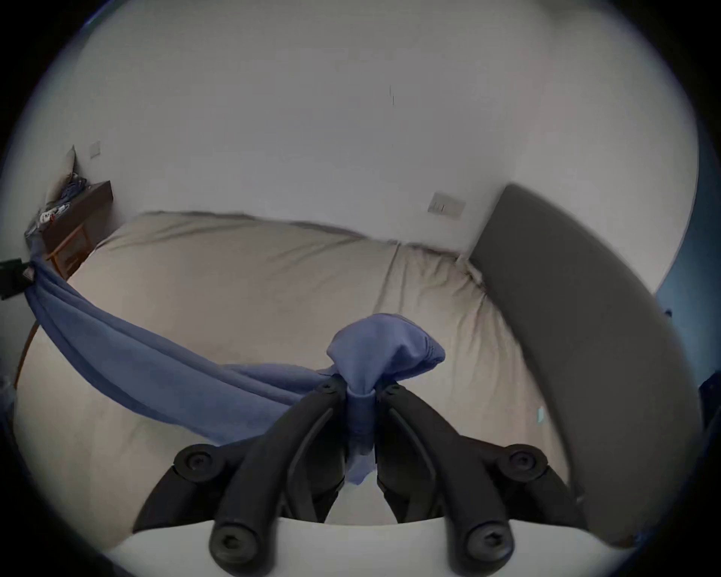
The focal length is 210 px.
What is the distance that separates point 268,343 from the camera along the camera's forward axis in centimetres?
47.6

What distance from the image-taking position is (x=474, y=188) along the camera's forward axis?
85.6 centimetres

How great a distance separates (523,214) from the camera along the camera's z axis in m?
0.698

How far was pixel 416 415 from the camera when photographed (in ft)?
0.234

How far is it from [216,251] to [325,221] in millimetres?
503

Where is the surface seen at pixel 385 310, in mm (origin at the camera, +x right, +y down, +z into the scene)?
(76, 66, 654)

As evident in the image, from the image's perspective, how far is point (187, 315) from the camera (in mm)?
456

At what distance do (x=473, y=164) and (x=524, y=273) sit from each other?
1.732 ft

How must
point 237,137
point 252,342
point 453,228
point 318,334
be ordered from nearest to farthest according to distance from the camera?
point 252,342, point 318,334, point 237,137, point 453,228

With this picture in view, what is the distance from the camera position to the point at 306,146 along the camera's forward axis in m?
0.722

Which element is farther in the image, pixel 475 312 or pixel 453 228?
pixel 453 228

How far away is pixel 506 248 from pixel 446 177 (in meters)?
0.417

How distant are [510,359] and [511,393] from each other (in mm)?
141

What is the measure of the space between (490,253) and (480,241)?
110 millimetres

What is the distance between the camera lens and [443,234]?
40.55 inches

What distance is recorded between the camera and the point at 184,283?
526 mm

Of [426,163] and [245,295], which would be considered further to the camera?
[426,163]

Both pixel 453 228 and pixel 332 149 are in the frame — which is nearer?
pixel 332 149

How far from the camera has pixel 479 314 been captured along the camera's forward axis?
0.748 metres

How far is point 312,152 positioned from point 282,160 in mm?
131

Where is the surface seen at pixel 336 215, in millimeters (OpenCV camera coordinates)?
(-110, -340, 947)

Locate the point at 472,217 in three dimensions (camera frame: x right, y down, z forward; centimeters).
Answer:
(57.6, -36.8, 96.2)

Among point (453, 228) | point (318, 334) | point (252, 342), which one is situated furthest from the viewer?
point (453, 228)
